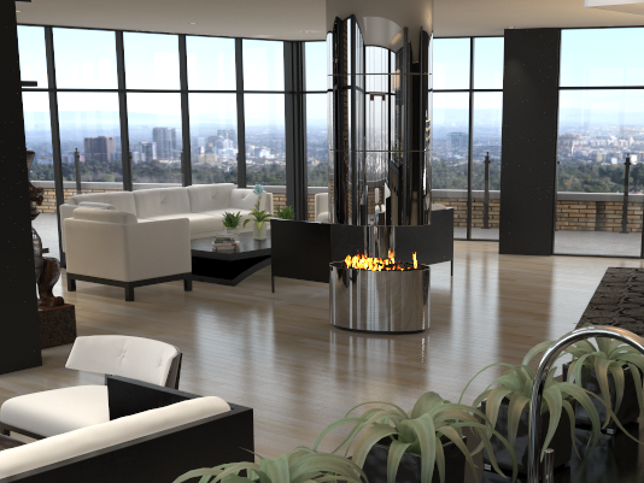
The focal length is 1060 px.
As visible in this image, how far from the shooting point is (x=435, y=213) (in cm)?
1141

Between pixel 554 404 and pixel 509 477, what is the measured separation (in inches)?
7.6

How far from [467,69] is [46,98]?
18.3ft

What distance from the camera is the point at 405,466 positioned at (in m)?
1.92

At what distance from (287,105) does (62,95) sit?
3765mm

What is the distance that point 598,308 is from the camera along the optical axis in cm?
963

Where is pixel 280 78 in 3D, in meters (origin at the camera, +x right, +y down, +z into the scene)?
(-0.57, -2.25, 15.25)

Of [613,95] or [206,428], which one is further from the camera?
[613,95]

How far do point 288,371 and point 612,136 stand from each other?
22.7 ft

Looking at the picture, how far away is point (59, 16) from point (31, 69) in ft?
4.28

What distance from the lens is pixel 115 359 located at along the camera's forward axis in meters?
5.54

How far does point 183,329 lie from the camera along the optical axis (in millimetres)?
9019

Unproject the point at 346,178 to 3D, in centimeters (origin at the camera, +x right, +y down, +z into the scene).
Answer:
(20, -50, 868)

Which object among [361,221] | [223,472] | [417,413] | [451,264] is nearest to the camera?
[223,472]

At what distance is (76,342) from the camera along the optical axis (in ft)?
18.2

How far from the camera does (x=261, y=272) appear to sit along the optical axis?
12108 mm

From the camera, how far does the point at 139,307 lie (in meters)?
10.0

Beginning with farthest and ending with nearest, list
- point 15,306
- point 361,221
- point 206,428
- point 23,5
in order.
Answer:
1. point 23,5
2. point 361,221
3. point 15,306
4. point 206,428

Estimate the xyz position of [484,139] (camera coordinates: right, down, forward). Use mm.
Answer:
(2211, -1381, 14637)

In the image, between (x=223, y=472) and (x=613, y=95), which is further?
(x=613, y=95)

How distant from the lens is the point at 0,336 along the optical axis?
24.6 ft

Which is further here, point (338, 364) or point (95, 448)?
point (338, 364)

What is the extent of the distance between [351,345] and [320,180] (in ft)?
24.2
